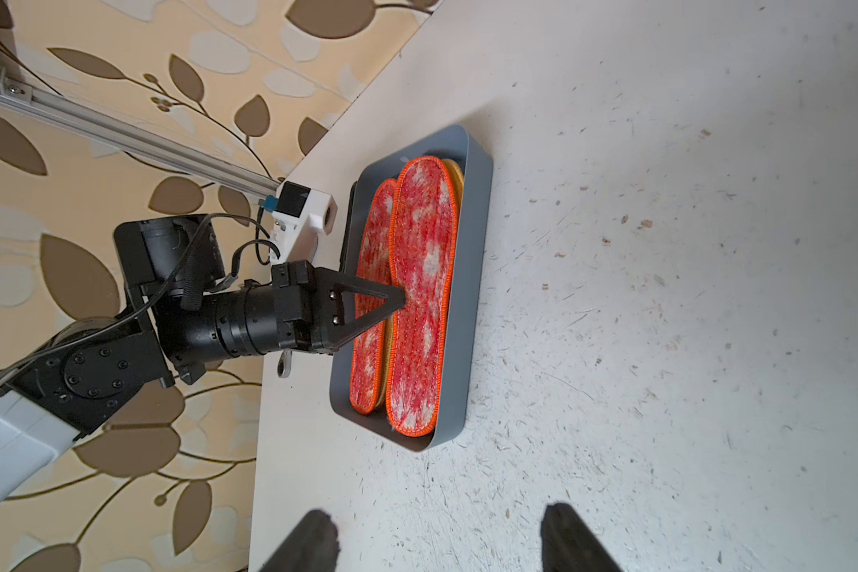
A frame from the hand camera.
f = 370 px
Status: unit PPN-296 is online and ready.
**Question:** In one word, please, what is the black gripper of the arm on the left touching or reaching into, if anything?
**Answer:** Insoles

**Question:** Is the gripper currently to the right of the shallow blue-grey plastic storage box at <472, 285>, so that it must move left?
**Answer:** no

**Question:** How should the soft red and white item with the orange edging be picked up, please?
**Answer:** Pinch its edge gently and lift.

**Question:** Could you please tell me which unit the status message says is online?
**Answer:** Unit PPN-296

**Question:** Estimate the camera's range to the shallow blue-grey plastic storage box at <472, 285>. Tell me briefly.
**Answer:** Estimated at 12.5 inches.

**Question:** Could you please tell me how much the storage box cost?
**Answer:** I'm sorry, but the photo doesn't show what the box cost.

